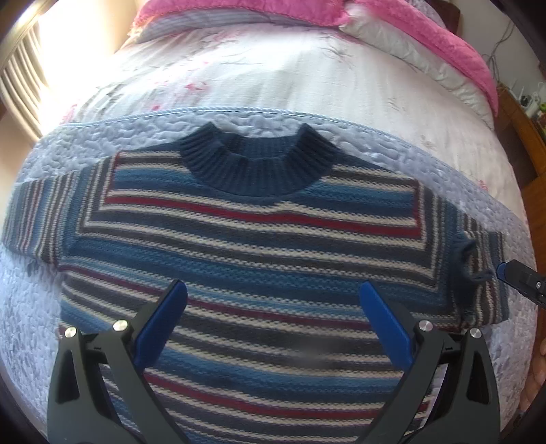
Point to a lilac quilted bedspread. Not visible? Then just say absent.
(427, 154)
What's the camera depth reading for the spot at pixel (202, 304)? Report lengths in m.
~0.177 m
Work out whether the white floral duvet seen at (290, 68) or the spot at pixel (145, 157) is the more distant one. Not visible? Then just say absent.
the white floral duvet seen at (290, 68)
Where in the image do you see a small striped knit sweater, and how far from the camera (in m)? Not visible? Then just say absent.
(259, 246), 0.202 m
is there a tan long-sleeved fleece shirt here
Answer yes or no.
no
